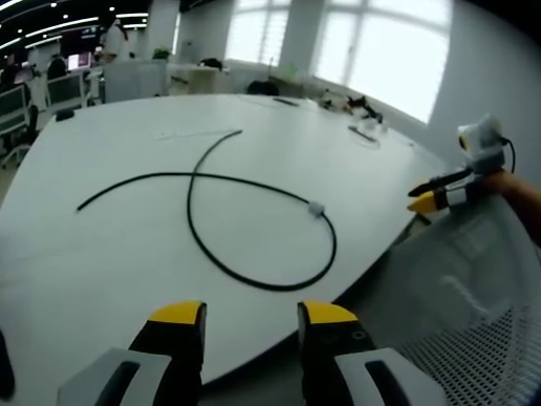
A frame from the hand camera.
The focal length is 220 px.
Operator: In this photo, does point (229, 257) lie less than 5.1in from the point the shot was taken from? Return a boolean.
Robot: false
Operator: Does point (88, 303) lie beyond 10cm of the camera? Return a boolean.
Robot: true
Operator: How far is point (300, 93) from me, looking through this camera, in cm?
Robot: ~256.4cm
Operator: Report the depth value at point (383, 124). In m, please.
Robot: ~1.544m
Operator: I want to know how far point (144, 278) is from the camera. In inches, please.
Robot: ~9.2in
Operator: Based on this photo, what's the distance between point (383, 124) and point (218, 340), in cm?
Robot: ~182.7cm
